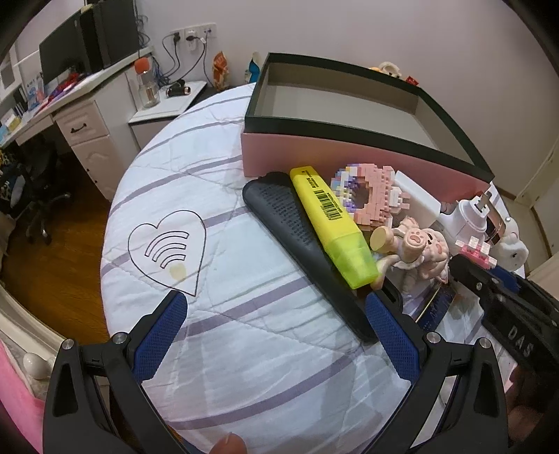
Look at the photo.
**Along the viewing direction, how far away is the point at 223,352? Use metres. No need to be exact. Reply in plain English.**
Around 0.11 m.

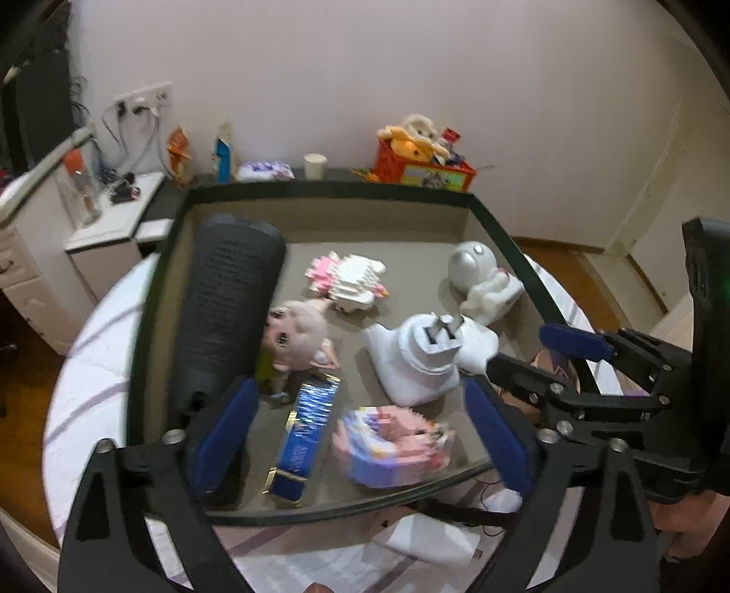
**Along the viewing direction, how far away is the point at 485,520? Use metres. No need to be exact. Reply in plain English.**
Around 0.12 m.

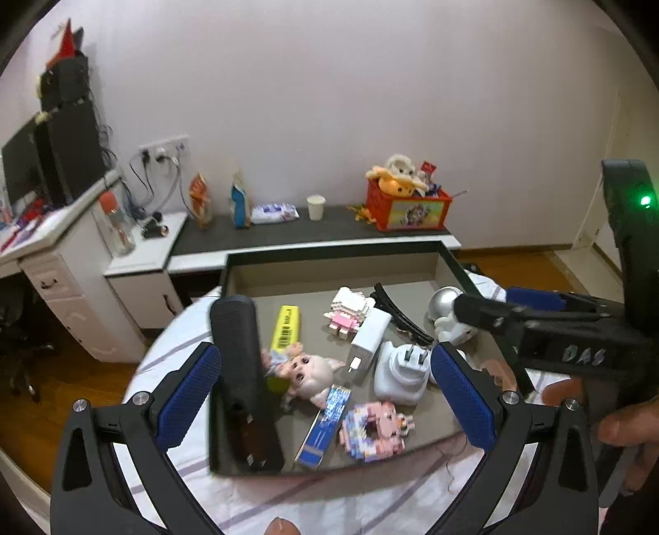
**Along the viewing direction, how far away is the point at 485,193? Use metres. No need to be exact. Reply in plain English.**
Around 1.24 m.

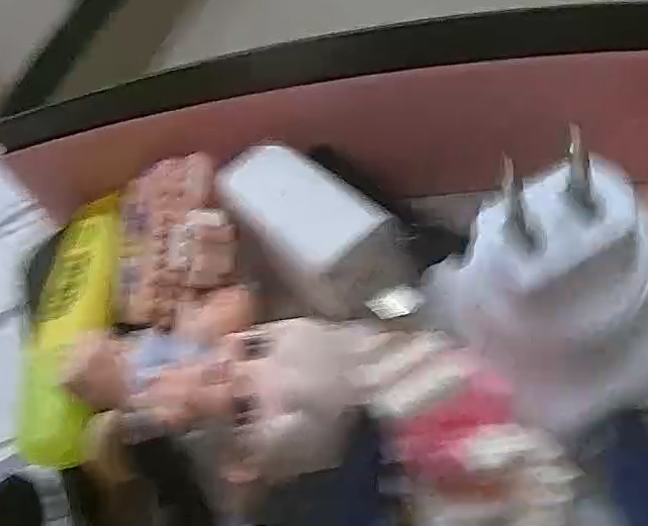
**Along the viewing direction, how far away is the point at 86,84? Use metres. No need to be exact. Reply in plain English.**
Around 0.26 m.

